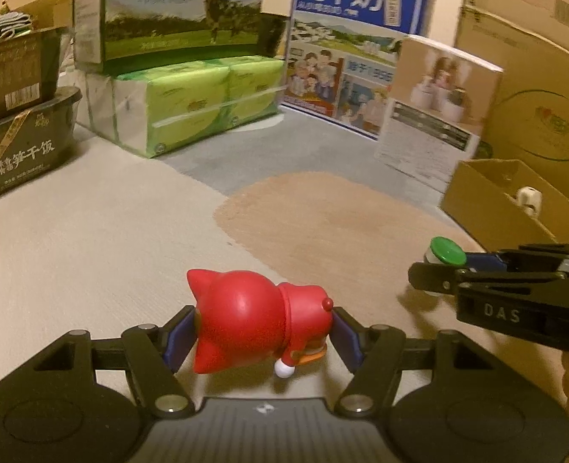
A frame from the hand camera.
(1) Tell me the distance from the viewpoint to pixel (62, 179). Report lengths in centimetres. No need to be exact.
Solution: 29
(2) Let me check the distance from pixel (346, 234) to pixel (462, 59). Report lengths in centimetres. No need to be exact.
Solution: 26
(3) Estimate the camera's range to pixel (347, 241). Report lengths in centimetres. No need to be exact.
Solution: 28
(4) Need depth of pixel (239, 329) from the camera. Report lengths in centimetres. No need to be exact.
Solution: 12
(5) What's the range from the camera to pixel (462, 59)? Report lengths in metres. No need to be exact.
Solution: 0.29
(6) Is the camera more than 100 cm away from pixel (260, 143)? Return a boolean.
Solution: False
